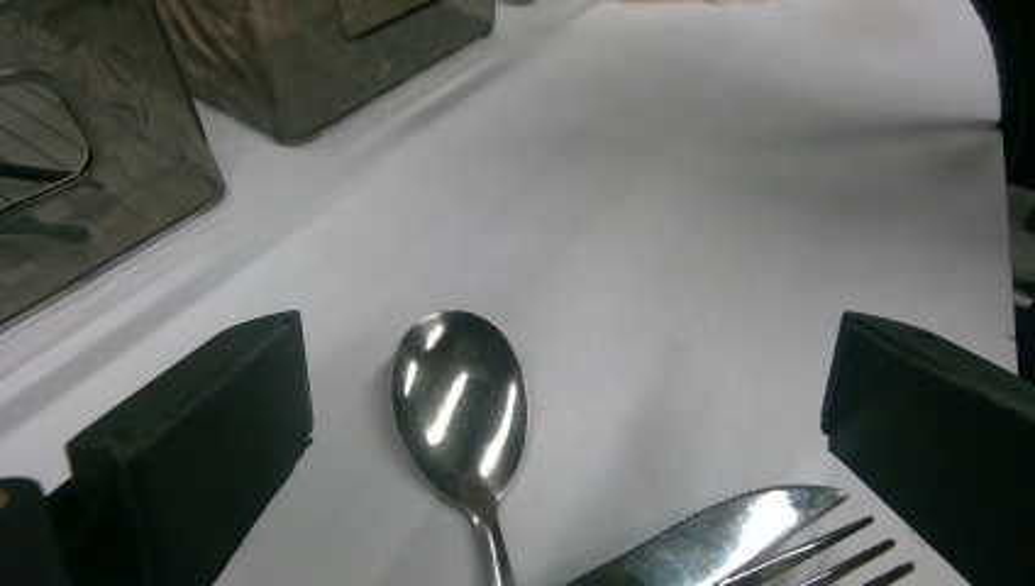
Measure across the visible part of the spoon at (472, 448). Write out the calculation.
Actual size ≈ 3.0 cm
Edges: (406, 448), (523, 448)
Size in the image = 523 - 406 = 117 px
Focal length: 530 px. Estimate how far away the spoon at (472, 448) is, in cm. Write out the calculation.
Depth = focal length * actual size / size in the image = 530 * 3.0 / 117 = 13.6 cm
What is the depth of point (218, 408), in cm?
6.6
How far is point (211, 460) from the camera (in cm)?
6.5
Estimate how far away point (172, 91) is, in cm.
15.8
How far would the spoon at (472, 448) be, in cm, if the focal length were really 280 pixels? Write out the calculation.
Depth = focal length * actual size / size in the image = 280 * 3.0 / 117 = 7.2 cm
